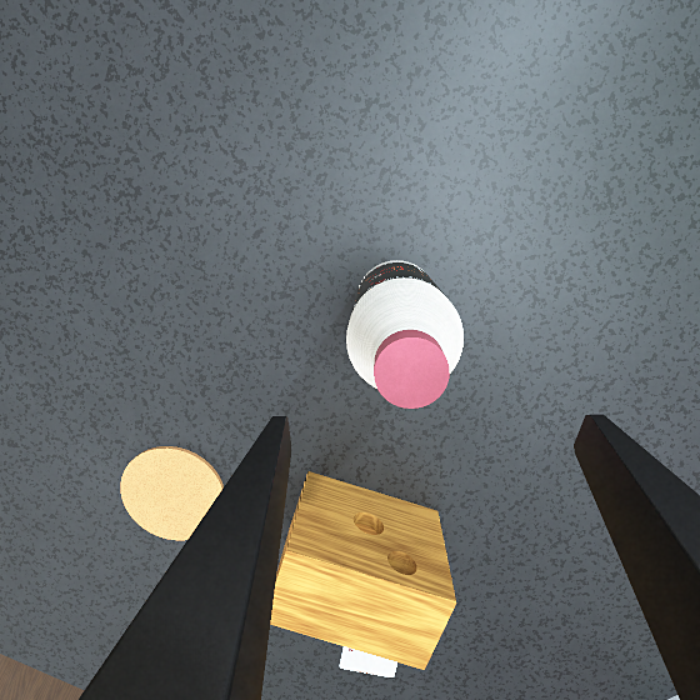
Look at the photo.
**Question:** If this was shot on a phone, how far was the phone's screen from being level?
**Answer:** approx. 17°

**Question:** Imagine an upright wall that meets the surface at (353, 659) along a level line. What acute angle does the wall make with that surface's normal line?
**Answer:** approx. 0°

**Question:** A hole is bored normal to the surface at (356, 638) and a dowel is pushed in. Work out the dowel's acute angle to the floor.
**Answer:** approx. 90°

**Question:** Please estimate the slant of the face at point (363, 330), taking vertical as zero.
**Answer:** approx. 26°

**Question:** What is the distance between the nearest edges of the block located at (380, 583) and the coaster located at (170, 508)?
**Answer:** approx. 60 millimetres

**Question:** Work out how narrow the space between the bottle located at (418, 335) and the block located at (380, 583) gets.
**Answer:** approx. 131 millimetres

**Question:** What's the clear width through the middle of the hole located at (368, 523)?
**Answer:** approx. 24 millimetres

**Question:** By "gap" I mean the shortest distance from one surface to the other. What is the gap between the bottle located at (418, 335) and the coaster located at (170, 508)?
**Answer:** approx. 180 millimetres

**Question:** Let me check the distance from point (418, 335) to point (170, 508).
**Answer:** approx. 321 millimetres

